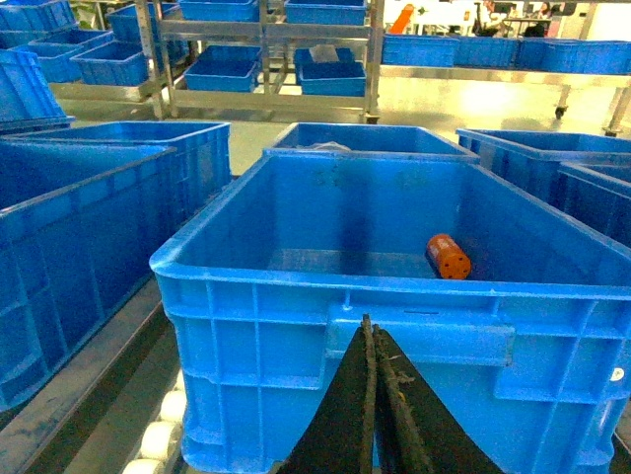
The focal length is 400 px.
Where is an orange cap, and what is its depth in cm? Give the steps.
Location: (450, 257)
Endpoints: (435, 269), (460, 247)
Span in pixels = sqrt((460 - 435)**2 + (269 - 247)**2) = 33 px
Actual span ~ 4.6 cm
Distance from the camera = focal length * actual span / span in pixels = 400 * 4.6 / 33 = 55.8 cm
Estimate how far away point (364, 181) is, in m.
0.612
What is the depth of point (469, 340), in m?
0.220
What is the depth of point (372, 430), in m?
0.066
